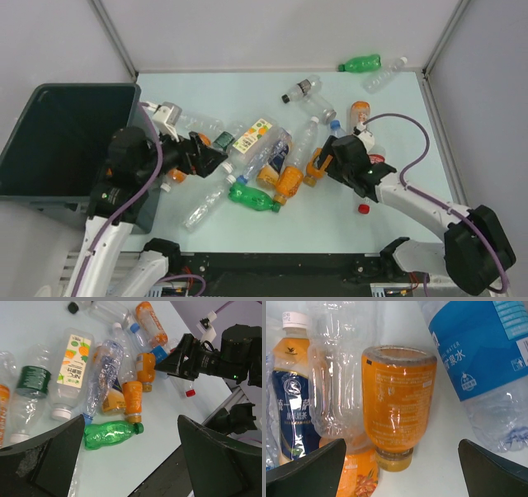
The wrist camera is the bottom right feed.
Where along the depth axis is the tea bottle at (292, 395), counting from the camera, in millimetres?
Estimated at 219 millimetres.
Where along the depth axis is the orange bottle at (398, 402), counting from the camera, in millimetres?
Estimated at 154 millimetres.
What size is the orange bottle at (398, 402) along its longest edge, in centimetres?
My estimate is 12.0 centimetres.
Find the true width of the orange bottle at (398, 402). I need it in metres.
0.057 metres wide.
